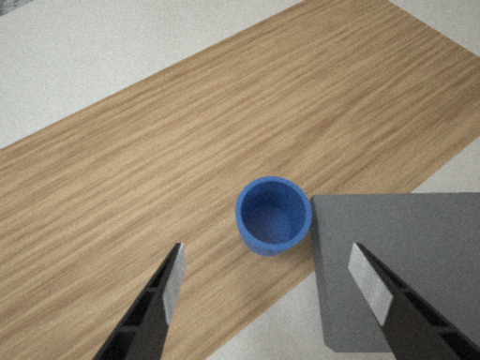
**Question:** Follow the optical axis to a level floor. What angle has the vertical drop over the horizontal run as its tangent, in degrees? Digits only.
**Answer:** 66

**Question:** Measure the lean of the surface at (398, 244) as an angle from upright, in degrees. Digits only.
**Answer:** 90

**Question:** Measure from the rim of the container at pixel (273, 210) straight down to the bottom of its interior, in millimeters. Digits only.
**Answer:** 45

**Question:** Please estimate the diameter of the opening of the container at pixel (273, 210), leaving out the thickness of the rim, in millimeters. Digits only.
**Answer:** 39

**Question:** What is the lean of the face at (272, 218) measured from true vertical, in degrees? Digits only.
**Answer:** 90

